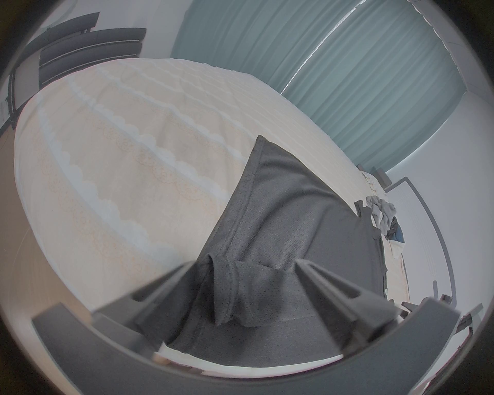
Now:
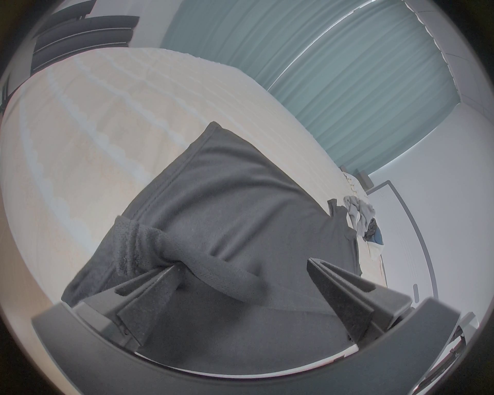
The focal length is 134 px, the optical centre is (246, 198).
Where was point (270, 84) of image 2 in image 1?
[283, 88]
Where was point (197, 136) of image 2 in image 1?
[250, 150]
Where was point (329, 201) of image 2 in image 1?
[356, 203]
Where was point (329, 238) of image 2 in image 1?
[360, 238]
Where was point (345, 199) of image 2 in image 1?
[367, 199]
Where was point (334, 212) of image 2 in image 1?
[361, 213]
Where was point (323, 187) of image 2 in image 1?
[349, 189]
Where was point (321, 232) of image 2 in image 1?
[354, 233]
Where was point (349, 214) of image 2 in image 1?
[372, 214]
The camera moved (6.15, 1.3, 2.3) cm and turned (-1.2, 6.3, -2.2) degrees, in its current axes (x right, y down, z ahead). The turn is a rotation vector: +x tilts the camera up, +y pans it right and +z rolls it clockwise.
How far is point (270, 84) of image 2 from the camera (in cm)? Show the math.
In image 1: (283, 88)
Lens distortion: too large to triangulate
Estimated depth ≈ 114.2 cm
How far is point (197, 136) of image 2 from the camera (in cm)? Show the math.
In image 1: (250, 150)
Lens distortion: too large to triangulate
Estimated depth ≈ 18.6 cm
